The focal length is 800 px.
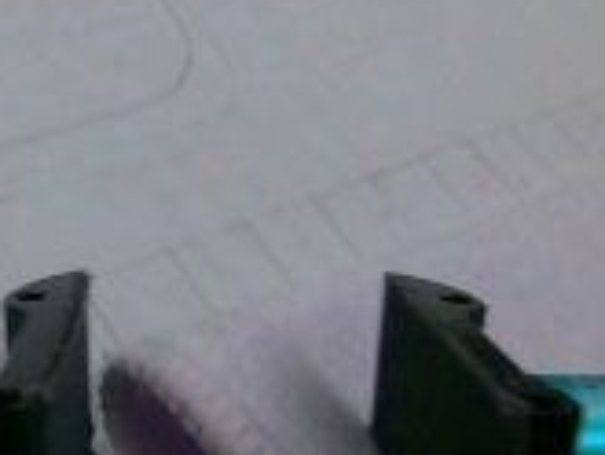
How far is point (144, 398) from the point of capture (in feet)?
0.31

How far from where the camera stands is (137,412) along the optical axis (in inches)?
3.72

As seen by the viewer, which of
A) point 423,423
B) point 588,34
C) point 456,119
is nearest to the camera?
point 423,423

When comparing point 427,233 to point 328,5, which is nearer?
point 427,233

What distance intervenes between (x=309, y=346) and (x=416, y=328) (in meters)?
0.04

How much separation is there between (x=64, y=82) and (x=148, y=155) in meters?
0.02

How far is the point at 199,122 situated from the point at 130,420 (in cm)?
9.2

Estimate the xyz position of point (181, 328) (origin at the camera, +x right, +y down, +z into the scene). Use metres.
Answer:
(-0.021, 0.017, 0.134)

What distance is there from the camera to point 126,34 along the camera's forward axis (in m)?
0.18

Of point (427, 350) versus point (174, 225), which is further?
point (174, 225)

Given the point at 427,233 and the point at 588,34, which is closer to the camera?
the point at 427,233

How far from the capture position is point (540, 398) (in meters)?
0.08

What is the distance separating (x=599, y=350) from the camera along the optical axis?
0.19 metres

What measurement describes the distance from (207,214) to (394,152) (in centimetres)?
6.0

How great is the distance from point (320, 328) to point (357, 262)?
0.096ft

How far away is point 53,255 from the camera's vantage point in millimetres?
135

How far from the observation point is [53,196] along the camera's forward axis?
0.469ft

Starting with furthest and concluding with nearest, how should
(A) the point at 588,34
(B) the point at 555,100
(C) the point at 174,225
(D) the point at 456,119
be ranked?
(A) the point at 588,34 > (B) the point at 555,100 > (D) the point at 456,119 > (C) the point at 174,225

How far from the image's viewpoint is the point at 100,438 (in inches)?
3.94

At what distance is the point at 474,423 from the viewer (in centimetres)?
8.3

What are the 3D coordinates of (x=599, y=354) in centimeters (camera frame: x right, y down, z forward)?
(6.4, 2.8, 18.6)

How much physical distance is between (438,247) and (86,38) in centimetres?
9.0

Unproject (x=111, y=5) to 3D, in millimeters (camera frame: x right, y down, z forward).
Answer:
(-45, -52, 186)
